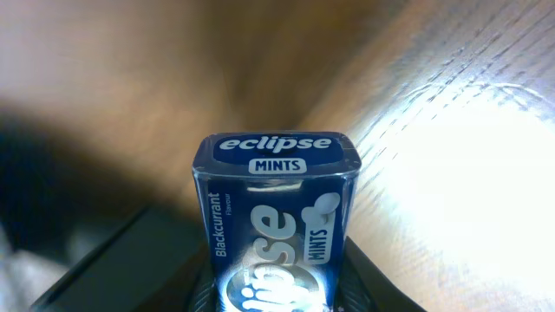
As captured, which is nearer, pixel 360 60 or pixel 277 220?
pixel 277 220

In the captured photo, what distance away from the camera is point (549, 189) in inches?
4.34

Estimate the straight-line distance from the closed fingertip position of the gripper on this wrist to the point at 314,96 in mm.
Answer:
70

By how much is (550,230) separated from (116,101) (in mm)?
228

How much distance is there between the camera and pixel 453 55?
99 mm

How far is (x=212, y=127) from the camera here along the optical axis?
0.153 meters

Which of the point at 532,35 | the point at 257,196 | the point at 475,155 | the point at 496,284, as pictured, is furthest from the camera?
the point at 496,284

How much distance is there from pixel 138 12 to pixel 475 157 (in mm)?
163

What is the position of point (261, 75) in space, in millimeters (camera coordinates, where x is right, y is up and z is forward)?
(-6, 36, 128)

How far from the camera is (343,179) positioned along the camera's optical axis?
6.2 cm

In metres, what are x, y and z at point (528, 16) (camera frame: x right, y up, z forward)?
(0.079, 0.043, 0.087)

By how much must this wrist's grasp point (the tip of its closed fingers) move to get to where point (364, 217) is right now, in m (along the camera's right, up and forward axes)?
(0.048, 0.001, 0.054)

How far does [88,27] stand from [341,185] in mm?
161

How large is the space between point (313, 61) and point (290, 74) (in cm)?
1.2

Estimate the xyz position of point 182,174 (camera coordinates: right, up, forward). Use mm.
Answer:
(-60, -13, 181)

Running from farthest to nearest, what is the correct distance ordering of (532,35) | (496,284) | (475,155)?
1. (496,284)
2. (475,155)
3. (532,35)

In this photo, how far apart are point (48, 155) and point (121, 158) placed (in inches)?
3.36

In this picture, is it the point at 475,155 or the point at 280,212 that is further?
the point at 475,155

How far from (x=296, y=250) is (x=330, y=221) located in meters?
0.012

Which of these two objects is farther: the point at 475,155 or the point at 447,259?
the point at 447,259

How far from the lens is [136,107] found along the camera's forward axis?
16.5 centimetres

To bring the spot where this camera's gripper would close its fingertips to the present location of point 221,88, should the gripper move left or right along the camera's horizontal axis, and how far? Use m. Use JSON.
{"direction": "left", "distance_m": 0.026}

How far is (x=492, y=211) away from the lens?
4.84 inches

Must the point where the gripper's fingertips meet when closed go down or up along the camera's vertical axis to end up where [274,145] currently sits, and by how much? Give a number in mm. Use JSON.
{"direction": "up", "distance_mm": 37}

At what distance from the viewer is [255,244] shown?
7.0 cm

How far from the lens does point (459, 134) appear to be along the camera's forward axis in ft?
0.366

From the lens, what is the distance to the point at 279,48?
11.8 cm
